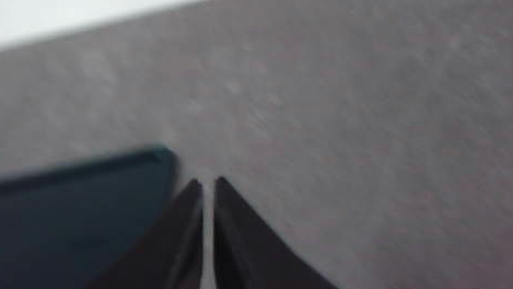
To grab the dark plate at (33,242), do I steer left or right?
left
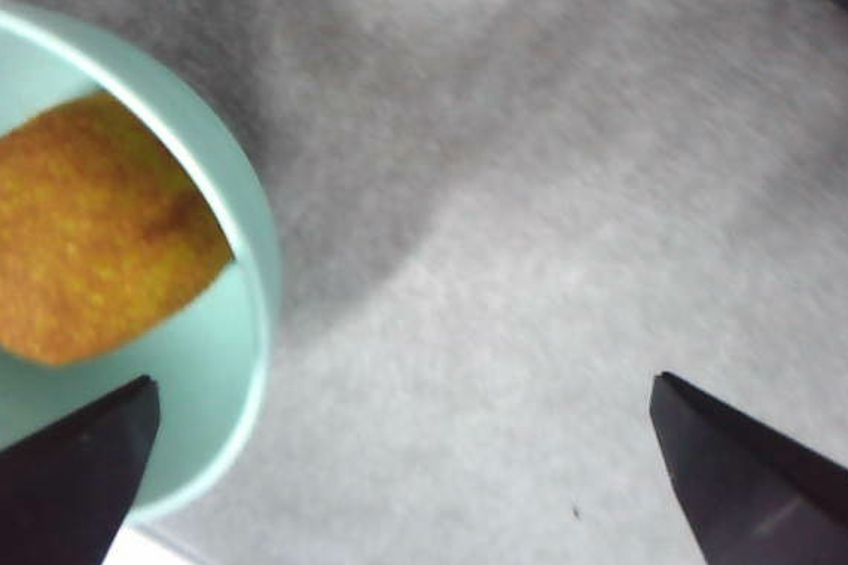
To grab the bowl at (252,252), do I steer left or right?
left
